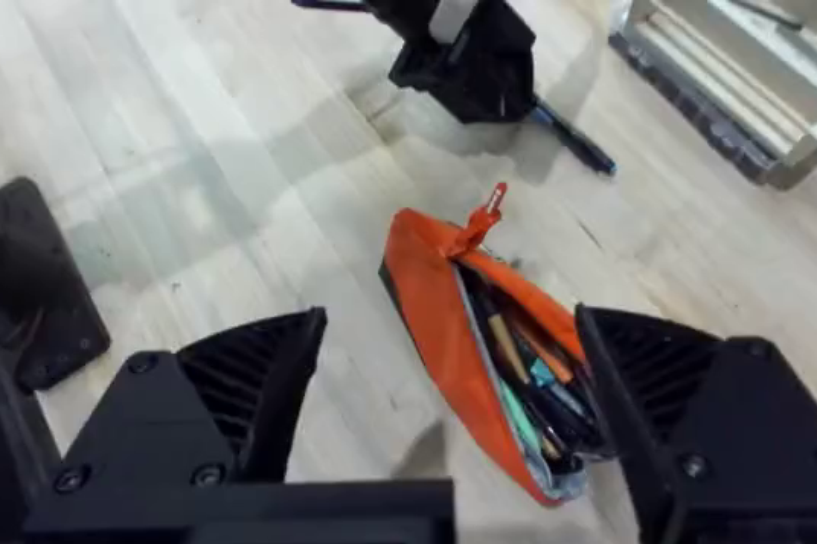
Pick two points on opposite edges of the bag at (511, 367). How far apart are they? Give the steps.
Real size ~ 20.5 cm
Endpoints: (438, 220), (576, 496)
Size in pixels = sqrt((576 - 438)**2 + (496 - 220)**2) = 309 px
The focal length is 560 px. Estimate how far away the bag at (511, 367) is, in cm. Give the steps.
Depth = focal length * real size / size in pixels = 560 * 20.5 / 309 = 37.2 cm
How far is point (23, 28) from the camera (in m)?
0.599
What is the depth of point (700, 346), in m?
0.143
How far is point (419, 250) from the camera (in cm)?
39.2
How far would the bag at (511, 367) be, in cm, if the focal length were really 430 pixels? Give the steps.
Depth = focal length * real size / size in pixels = 430 * 20.5 / 309 = 28.5 cm
